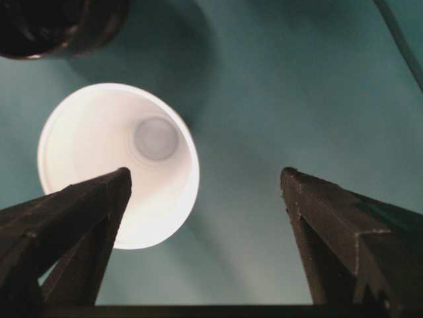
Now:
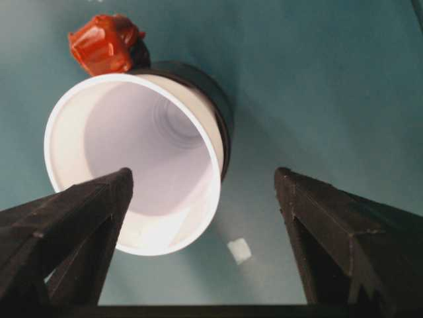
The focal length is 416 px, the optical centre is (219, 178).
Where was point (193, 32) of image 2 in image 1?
out of view
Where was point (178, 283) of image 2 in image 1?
hidden
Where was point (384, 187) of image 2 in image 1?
[300, 42]
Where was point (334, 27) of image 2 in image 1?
out of view
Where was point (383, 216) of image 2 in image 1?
on the gripper
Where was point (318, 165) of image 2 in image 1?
[226, 25]
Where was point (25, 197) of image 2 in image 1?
out of view
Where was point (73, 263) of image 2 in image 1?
on the gripper
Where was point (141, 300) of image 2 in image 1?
hidden
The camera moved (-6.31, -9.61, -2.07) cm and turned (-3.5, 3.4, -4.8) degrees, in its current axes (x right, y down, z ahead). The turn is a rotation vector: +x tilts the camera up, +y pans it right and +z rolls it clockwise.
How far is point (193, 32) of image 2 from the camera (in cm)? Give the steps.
Same point in image 1: out of view, so can't triangulate
Estimated depth ≈ 23.6 cm
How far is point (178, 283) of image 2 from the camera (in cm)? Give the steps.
Same point in image 1: hidden, so can't triangulate
Estimated depth ≈ 29.2 cm
